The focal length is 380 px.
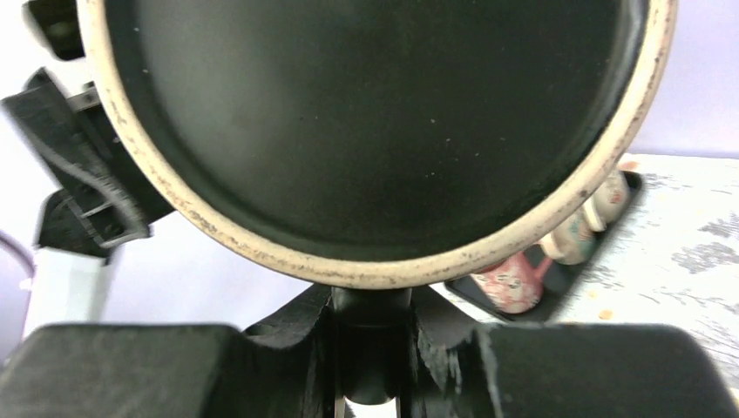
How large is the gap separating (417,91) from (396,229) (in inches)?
1.20

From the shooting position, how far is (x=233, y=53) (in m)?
0.083

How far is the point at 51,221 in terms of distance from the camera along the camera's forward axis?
0.315 meters

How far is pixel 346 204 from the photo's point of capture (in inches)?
3.21

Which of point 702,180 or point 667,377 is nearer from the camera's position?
point 667,377

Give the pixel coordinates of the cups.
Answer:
[514, 283]

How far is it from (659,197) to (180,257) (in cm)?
83.9

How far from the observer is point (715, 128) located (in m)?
0.560

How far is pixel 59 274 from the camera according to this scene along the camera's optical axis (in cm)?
33.2

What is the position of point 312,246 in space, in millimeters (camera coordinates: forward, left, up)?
(81, 13, -7)

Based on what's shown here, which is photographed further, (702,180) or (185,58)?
(702,180)

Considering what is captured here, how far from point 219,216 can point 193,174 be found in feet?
0.039

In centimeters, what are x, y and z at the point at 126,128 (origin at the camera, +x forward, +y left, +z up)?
(8.0, 5.3, 1.8)

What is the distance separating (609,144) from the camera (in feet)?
0.250

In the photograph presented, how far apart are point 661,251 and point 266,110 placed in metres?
0.640

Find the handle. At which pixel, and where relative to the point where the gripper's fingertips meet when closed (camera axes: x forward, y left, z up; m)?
(370, 314), offset (-0.054, 0.000, -0.007)

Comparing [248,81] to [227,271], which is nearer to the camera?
[248,81]

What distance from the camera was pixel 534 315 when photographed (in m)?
0.595

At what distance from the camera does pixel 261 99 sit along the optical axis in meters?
0.083
